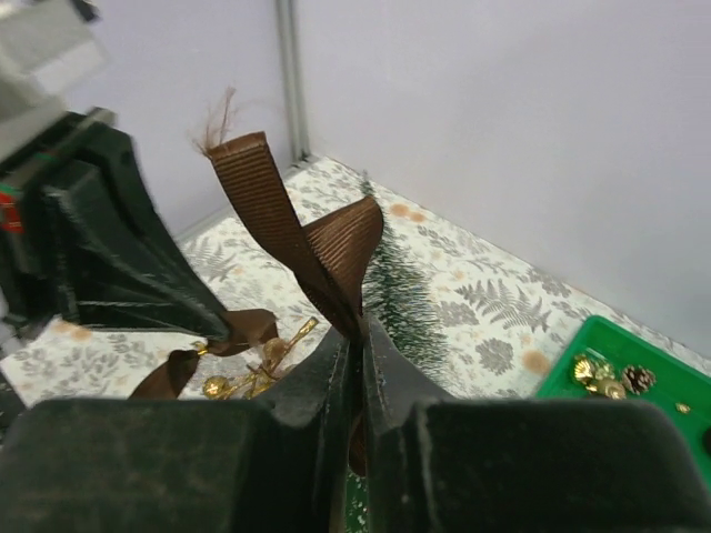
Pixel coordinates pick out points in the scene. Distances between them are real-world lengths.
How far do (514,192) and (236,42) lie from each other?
0.55 metres

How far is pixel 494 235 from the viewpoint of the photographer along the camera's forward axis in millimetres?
800

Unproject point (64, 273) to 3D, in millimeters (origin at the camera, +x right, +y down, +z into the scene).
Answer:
(-138, 1, 201)

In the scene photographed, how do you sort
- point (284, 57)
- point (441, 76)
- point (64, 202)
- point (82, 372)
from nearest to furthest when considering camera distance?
point (64, 202) < point (82, 372) < point (441, 76) < point (284, 57)

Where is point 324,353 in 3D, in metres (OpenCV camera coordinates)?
(-0.009, 0.020, 0.107)

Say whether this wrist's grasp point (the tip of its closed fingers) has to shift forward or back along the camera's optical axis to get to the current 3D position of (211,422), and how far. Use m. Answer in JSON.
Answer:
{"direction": "back", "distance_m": 0.112}

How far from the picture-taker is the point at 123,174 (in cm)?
20.1

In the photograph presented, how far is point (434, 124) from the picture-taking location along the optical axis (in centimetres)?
74.3

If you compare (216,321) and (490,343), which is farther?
(490,343)

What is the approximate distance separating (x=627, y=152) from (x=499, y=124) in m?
0.18

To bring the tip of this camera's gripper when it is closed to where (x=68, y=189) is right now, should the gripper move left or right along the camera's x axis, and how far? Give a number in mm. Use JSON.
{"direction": "left", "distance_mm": 114}

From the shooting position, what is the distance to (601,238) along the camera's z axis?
0.66 metres

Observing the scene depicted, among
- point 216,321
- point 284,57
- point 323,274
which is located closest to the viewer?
point 323,274

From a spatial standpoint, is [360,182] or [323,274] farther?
[360,182]

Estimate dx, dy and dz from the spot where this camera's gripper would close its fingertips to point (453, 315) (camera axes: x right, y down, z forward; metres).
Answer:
(0.153, 0.053, 0.553)

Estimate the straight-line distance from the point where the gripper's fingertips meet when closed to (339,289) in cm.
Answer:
5.1

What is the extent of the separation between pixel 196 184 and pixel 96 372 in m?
0.40

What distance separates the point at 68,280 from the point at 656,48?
1.984ft

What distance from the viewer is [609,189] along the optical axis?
0.61 metres

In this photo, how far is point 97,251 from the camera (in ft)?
0.63

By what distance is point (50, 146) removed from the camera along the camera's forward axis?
180 mm

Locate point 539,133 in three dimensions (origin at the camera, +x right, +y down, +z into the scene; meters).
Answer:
(0.262, -0.200, 0.630)

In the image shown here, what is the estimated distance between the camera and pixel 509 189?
2.359 feet

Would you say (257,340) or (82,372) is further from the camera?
(82,372)

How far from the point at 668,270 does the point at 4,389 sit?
958 millimetres

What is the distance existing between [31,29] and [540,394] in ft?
1.89

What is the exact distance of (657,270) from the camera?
632 millimetres
